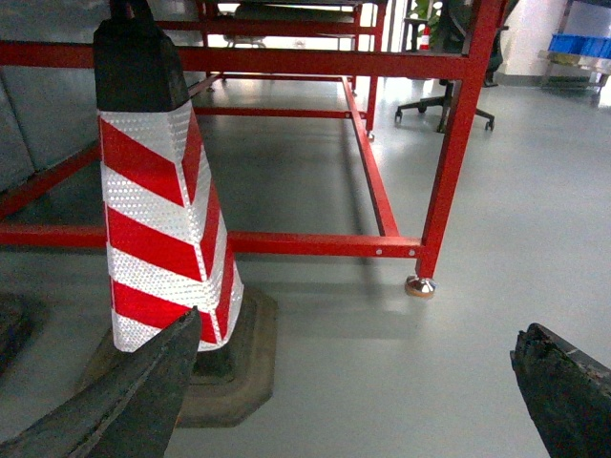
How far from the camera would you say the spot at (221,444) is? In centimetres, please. 66.3 cm.
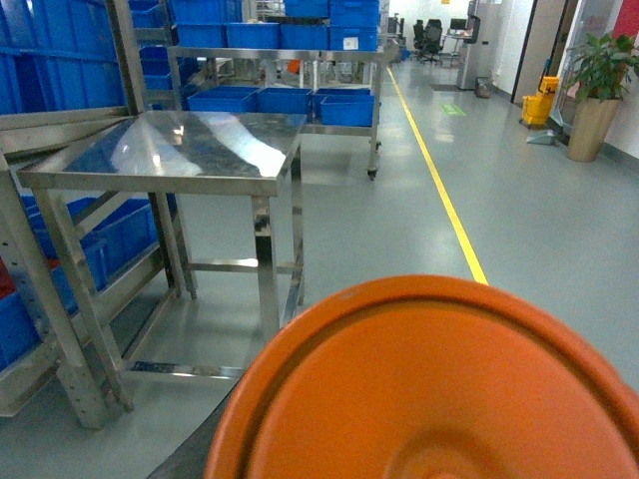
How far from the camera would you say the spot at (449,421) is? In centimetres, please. 9.1 cm.
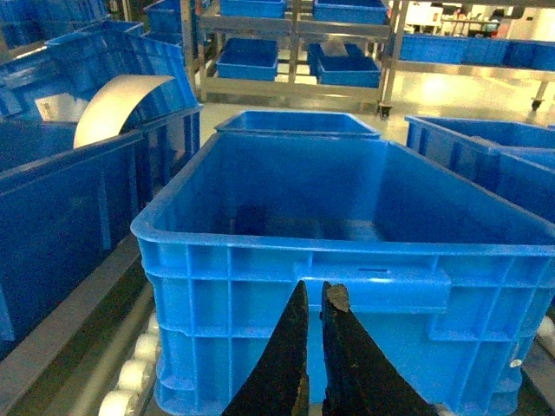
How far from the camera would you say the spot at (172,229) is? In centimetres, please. 28.4 cm.
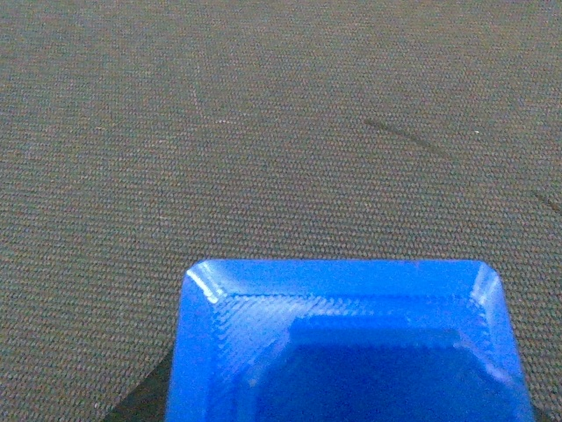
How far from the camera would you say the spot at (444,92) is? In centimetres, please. 15.8 cm.
